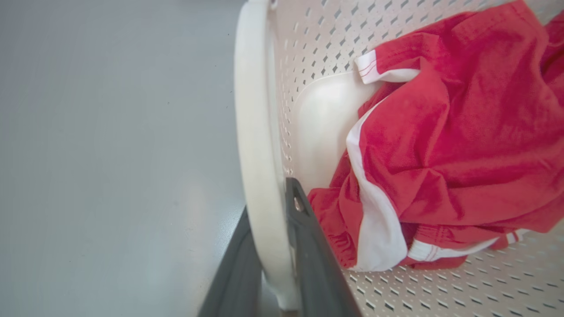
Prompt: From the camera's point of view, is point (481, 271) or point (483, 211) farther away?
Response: point (481, 271)

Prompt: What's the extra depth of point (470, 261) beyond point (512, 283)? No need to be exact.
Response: approximately 3 cm

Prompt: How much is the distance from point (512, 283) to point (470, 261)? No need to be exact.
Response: approximately 3 cm

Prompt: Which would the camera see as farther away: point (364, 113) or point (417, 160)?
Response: point (364, 113)

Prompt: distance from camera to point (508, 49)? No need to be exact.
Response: approximately 14 cm

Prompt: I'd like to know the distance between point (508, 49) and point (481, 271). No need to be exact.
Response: approximately 17 cm

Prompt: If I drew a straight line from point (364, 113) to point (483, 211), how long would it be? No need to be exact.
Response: approximately 11 cm

